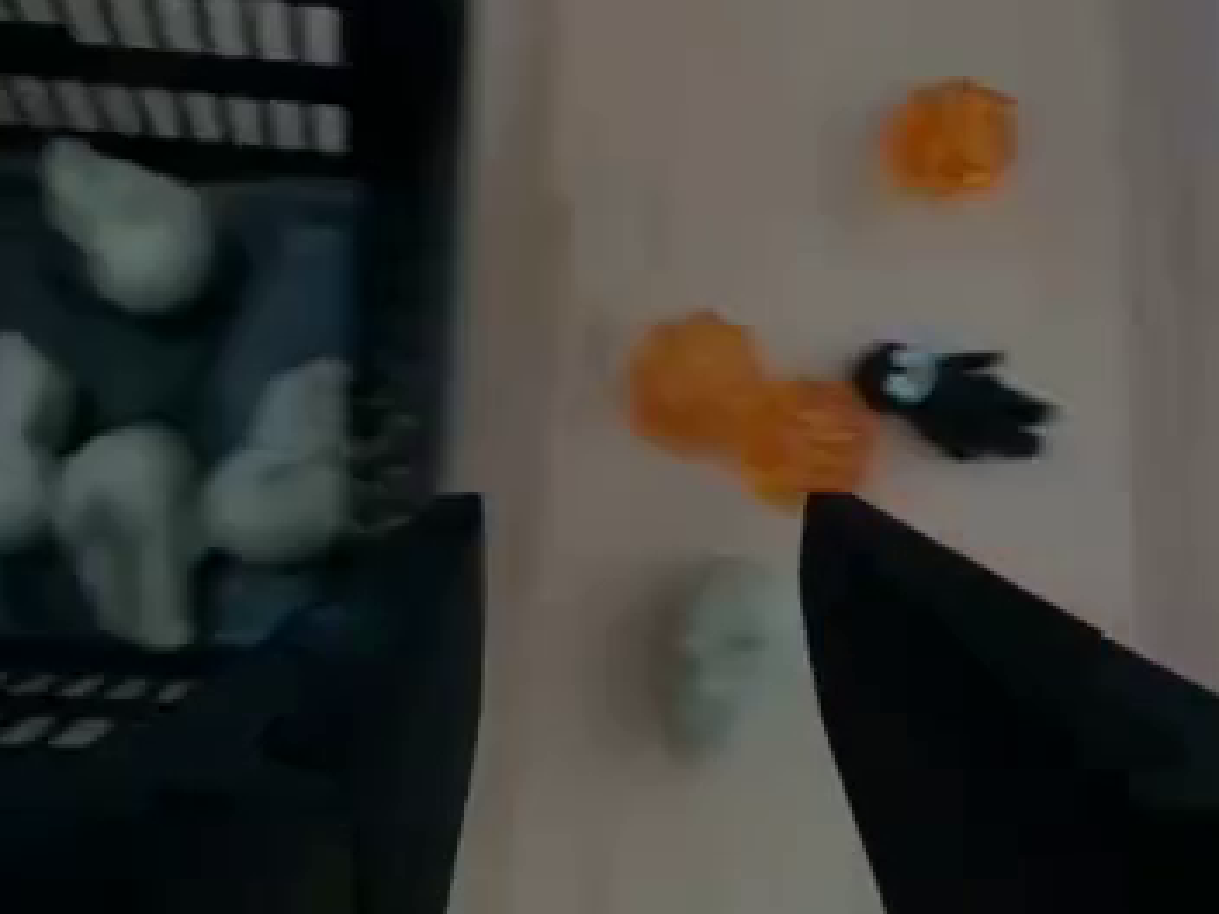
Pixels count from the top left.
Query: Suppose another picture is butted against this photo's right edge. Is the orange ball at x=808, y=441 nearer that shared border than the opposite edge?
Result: yes
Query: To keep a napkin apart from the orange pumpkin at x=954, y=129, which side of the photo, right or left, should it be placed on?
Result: left
